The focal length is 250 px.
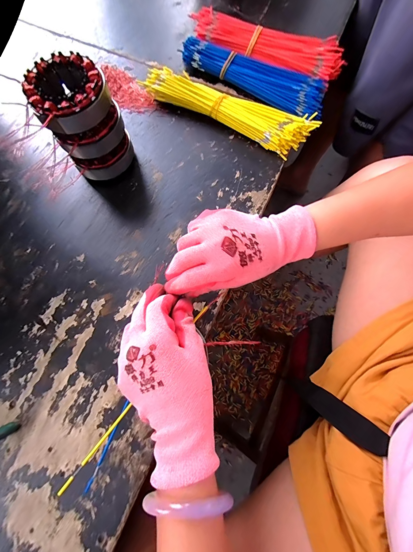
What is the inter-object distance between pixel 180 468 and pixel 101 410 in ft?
0.44

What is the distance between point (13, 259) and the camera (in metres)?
0.33

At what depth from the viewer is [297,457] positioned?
365 mm

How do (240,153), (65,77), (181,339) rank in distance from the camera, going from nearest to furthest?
(181,339), (65,77), (240,153)

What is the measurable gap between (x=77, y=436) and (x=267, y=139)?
17.65 inches

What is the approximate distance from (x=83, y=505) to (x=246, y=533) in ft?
0.59

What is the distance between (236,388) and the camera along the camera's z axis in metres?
0.80

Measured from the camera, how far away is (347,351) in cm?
40.7

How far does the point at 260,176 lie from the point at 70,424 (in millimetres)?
395

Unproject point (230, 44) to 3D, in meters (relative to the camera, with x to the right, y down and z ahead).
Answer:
(0.040, -0.388, 0.420)

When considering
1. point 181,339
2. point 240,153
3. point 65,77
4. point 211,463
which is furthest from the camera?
point 240,153

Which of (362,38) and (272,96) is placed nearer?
(272,96)

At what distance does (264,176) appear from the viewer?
0.37m

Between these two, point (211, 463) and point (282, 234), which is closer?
point (211, 463)

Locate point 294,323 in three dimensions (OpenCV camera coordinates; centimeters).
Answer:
(30.2, 16.1, 85.7)

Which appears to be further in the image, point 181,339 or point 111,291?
point 111,291

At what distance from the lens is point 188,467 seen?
0.18 m

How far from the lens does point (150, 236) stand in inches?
13.53

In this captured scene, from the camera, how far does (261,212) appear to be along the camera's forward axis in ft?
1.16

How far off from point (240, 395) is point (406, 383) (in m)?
0.56

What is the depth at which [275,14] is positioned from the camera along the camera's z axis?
49.4 centimetres

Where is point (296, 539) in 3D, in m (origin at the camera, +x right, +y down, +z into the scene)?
(0.105, 0.308, 0.293)

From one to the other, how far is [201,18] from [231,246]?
0.47 m
